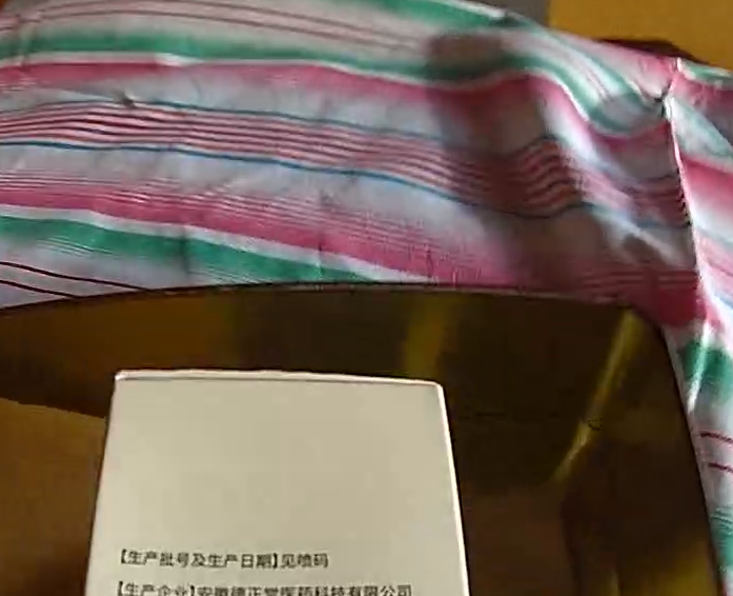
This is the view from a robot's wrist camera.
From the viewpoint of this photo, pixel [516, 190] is 222 mm away.
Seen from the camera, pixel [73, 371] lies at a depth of 151 mm.
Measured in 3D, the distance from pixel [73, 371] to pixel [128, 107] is 171 mm.
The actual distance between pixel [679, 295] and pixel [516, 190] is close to 73 mm.
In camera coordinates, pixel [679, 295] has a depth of 168 mm.
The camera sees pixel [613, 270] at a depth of 184 mm.
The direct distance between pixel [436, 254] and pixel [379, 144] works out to 62 mm.
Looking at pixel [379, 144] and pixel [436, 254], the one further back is pixel [379, 144].
